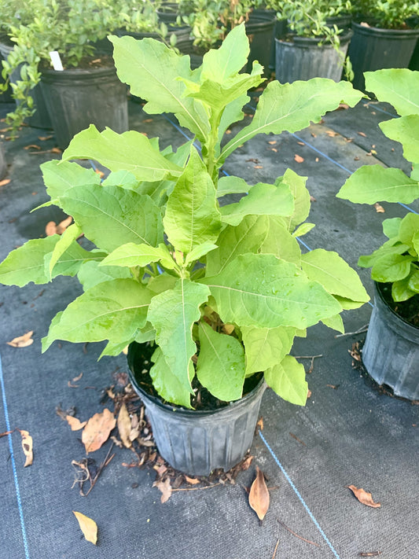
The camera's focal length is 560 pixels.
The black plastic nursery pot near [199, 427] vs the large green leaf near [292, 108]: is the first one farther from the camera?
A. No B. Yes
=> B. Yes
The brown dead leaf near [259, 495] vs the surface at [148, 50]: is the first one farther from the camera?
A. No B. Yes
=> B. Yes
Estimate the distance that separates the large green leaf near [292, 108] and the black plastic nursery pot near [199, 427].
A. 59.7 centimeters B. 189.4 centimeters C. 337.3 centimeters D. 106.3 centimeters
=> A. 59.7 centimeters
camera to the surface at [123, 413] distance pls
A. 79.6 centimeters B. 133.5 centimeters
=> B. 133.5 centimeters
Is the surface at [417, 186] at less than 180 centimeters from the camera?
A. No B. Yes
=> B. Yes
